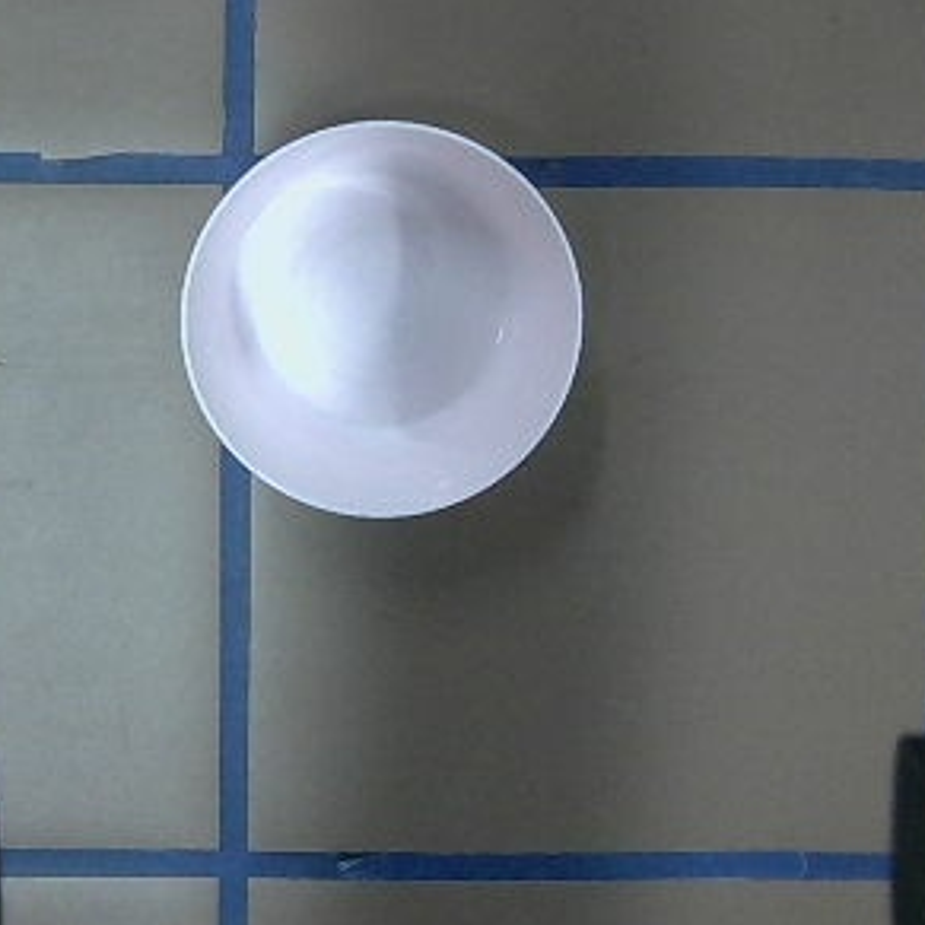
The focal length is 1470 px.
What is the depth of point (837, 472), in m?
0.483
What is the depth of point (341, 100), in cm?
46.8
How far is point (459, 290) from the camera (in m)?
0.470
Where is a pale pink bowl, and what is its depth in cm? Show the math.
Position in the image: (386, 319)
Endpoints: (179, 321), (583, 321)
Size in the image = 583 − 179 = 404 px
Real size ≈ 12.0 cm
Distance = focal length × real size ÷ size in the image = 1470 × 12.0 ÷ 404 = 43.7 cm
